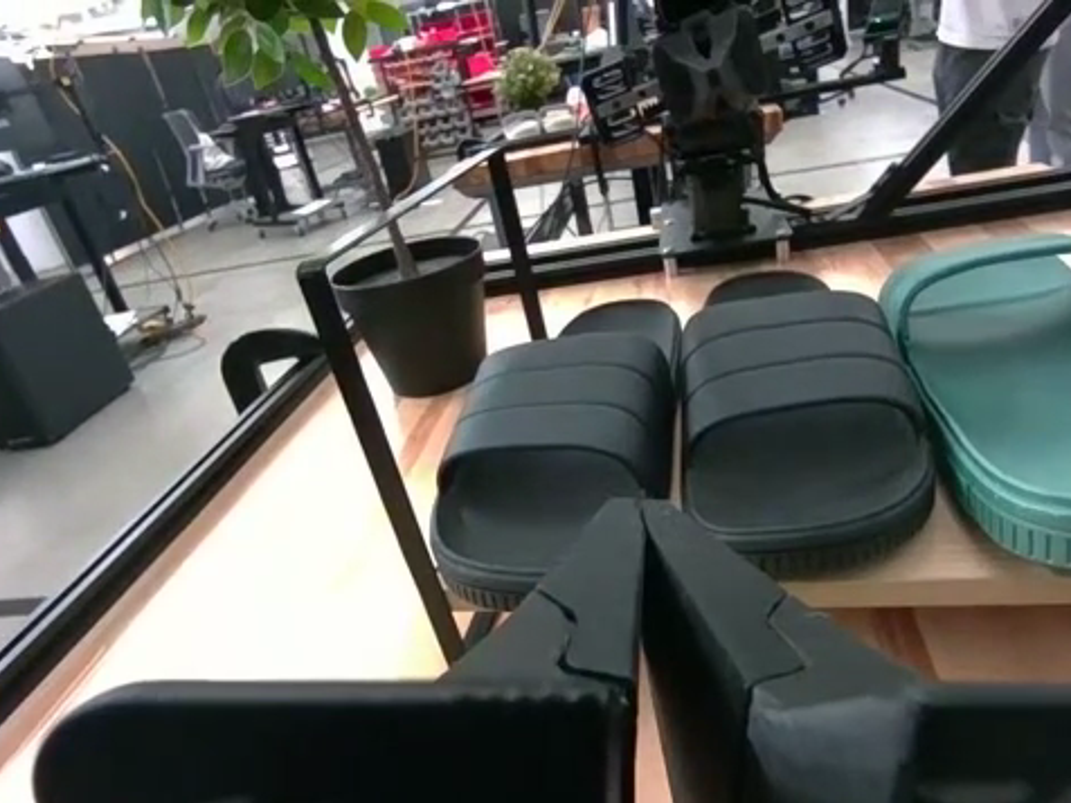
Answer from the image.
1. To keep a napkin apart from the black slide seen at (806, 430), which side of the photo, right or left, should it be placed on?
Left.
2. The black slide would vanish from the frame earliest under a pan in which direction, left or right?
Left.
